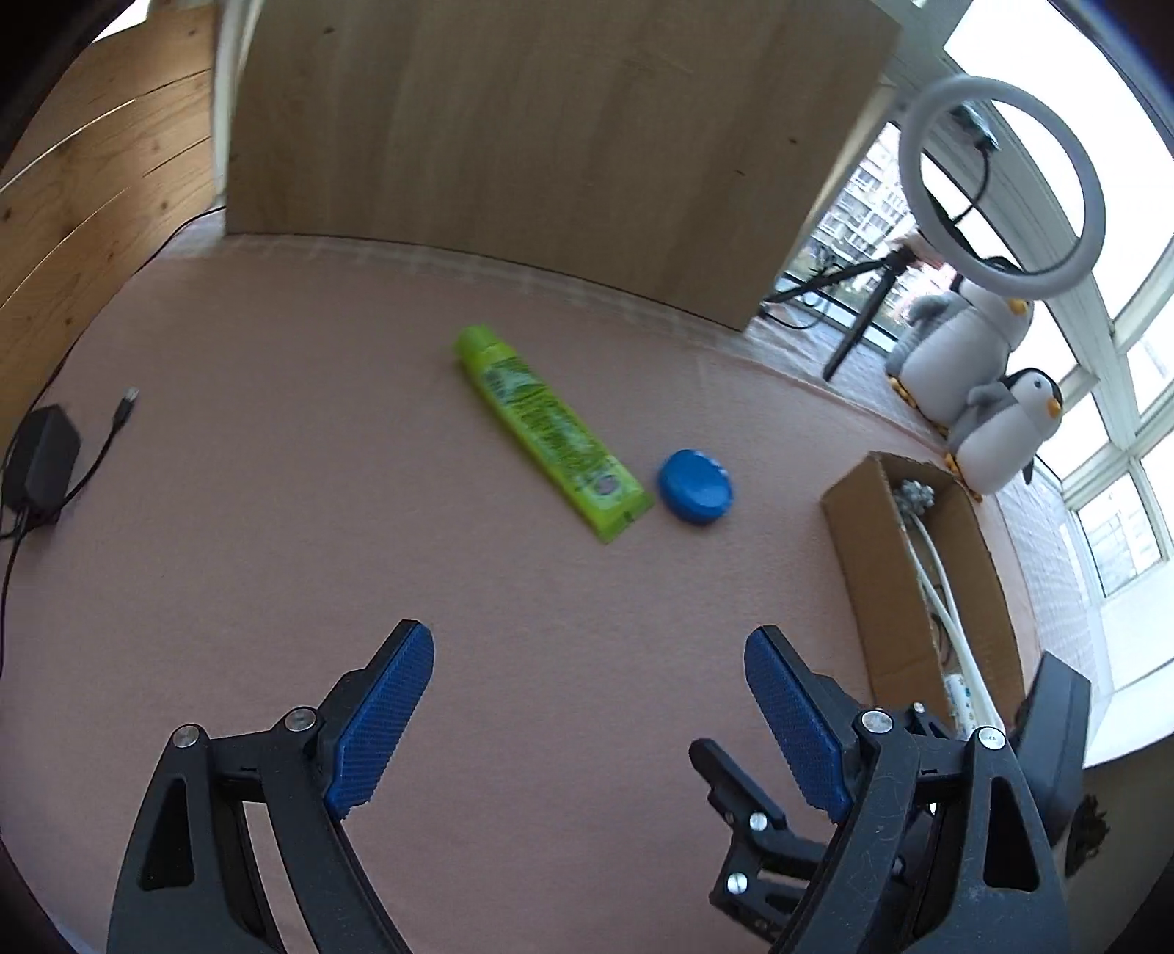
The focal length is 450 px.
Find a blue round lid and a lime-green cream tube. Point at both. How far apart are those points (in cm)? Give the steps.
Blue round lid: pixel (695, 485), depth: about 27.1 cm
Lime-green cream tube: pixel (601, 488), depth: about 25.1 cm
Difference across the image: about 5.8 cm
Depth difference = 27.1 - 25.1 = 2.0 cm
Total distance = sqrt(difference across the image^2 + depth difference^2) = sqrt(5.8^2 + 2.0^2) = 6.1 cm
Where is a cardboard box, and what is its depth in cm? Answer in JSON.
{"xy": [902, 637], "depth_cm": 23.2}
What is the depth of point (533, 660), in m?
0.20
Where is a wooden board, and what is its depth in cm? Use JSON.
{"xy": [646, 147], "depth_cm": 28.4}
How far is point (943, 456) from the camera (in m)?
0.49
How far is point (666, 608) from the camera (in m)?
0.23
